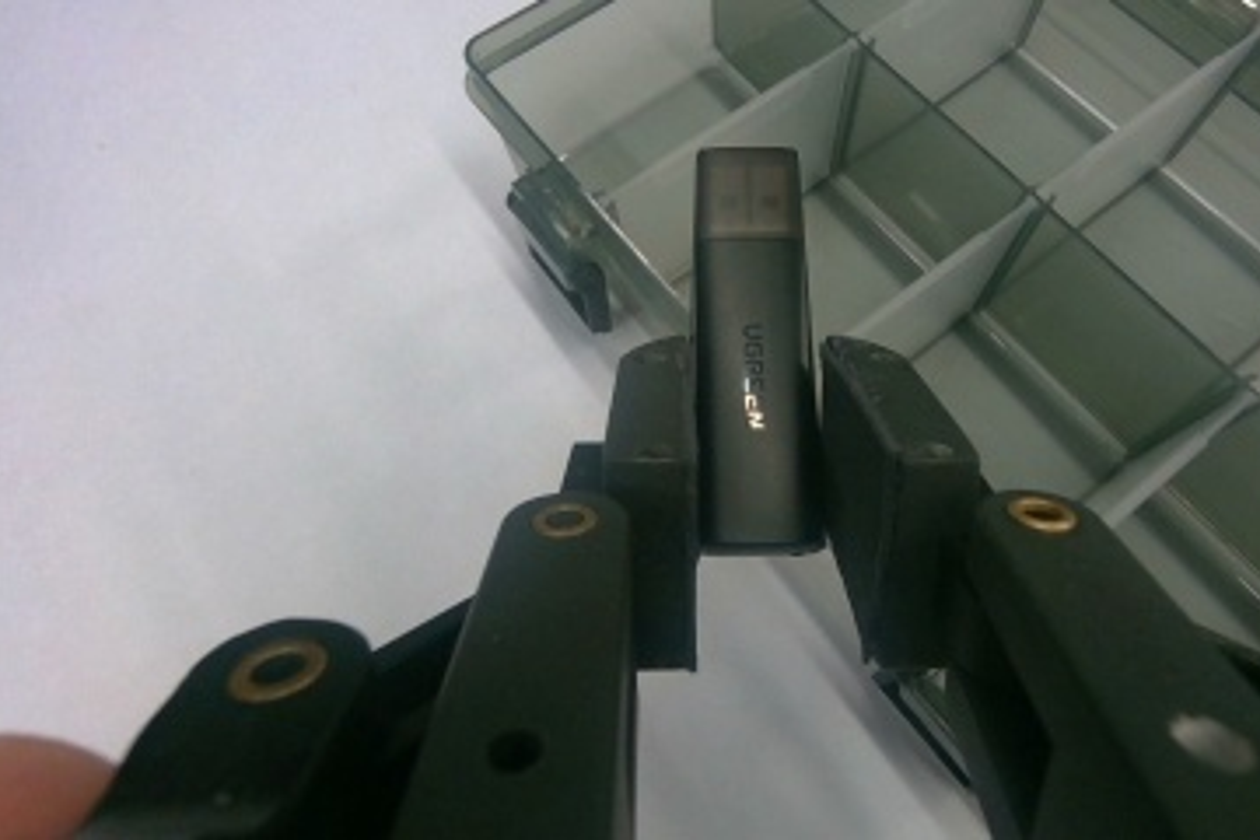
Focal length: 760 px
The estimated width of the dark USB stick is 15 mm.
